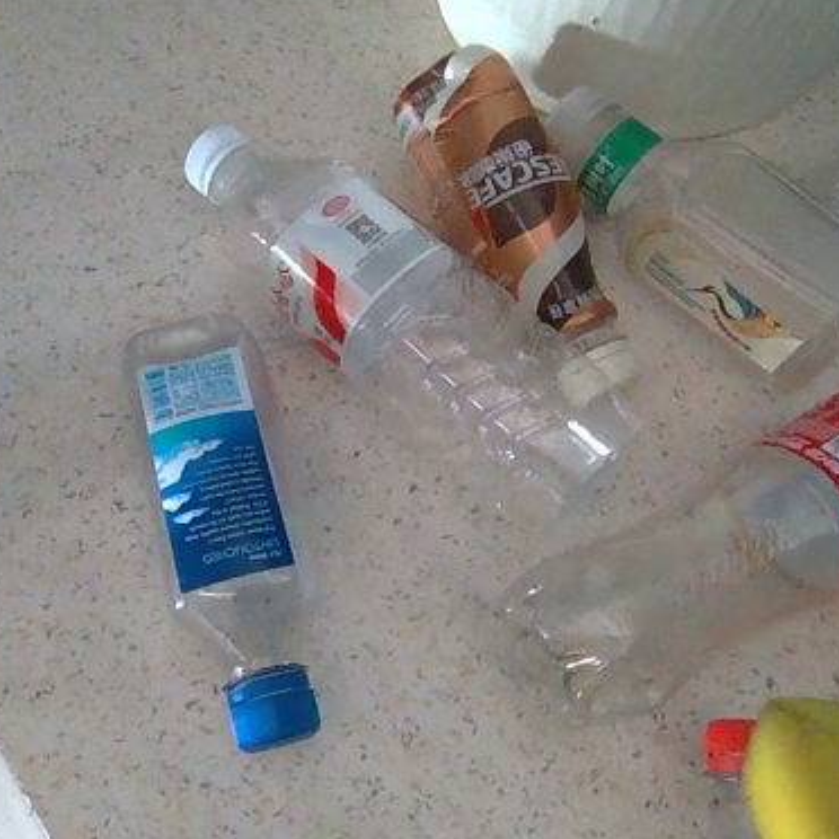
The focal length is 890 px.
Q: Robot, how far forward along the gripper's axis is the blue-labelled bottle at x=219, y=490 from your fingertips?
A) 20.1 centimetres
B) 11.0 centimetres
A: A
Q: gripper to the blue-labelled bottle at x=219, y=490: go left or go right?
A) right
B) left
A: B
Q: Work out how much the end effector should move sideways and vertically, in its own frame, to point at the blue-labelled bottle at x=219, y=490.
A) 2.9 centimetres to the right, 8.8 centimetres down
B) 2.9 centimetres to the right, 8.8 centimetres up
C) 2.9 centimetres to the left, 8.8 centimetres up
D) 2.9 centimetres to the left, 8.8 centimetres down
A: D
